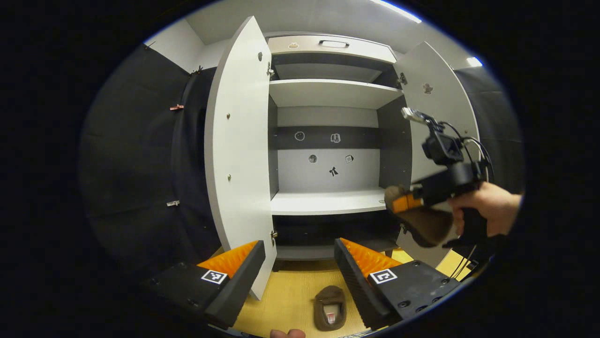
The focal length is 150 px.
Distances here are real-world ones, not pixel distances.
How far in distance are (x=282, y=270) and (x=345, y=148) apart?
2.212 feet

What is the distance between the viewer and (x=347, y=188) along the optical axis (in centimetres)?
67.9

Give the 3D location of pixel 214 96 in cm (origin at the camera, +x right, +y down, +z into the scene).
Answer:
(-11.2, -11.0, 15.2)

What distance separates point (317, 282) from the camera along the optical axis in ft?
1.311

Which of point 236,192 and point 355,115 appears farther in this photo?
point 355,115

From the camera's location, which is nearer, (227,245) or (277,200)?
(227,245)

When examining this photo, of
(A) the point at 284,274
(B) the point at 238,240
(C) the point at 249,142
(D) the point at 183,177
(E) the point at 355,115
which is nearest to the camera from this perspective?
(B) the point at 238,240

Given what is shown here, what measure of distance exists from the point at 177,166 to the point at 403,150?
4.131 feet

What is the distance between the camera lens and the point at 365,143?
669mm

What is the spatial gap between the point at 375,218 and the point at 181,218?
1.230 metres

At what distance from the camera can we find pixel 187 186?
2.674 ft

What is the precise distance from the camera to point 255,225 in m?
0.290

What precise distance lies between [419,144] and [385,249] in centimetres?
42.9

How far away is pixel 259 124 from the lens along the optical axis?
0.347 metres

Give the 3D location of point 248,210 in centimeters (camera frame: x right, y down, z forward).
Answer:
(-9.7, 8.6, 26.4)

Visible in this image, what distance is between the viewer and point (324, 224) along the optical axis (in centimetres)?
67.0

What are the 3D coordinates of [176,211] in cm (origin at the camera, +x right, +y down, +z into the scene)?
(-84.1, 31.8, 72.3)

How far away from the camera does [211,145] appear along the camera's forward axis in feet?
0.520

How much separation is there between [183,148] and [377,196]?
3.835ft

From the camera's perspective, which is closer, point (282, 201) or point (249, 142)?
point (249, 142)

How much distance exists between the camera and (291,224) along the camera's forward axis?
26.87 inches

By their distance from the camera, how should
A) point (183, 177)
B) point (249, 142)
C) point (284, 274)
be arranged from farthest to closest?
1. point (183, 177)
2. point (284, 274)
3. point (249, 142)

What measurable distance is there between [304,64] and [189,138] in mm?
899
